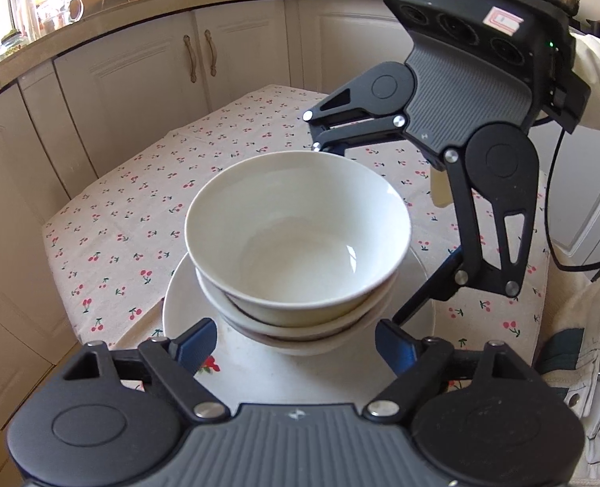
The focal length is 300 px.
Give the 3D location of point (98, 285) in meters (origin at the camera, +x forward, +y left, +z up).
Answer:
(0.257, 0.212, -0.043)

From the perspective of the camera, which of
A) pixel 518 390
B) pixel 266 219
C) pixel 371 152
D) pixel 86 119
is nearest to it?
pixel 518 390

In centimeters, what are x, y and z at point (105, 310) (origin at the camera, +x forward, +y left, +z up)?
(23.7, 18.9, -6.3)

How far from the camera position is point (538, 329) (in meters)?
0.19

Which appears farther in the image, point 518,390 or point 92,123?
point 92,123

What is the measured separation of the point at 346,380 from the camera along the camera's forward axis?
17.5cm

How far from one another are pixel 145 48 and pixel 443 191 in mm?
722

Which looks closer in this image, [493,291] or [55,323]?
[493,291]

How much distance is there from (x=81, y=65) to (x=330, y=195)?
2.148 ft

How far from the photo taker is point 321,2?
0.71m

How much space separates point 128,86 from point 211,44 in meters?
0.26

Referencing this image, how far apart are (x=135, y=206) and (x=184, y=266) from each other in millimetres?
194

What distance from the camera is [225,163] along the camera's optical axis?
15.22 inches

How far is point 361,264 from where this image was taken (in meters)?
0.16

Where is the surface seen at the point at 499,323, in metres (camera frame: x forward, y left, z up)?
(0.204, -0.171, -0.067)

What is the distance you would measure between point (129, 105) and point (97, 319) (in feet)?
1.89

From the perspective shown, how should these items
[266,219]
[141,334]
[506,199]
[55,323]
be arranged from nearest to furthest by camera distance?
[506,199] → [266,219] → [141,334] → [55,323]

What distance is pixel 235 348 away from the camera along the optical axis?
0.20m

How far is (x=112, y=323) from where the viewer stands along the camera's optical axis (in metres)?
0.23

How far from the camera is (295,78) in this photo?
3.234ft

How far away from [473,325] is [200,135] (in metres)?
0.47

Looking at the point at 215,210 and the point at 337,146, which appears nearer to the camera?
the point at 215,210

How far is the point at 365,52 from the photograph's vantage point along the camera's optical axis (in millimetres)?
767
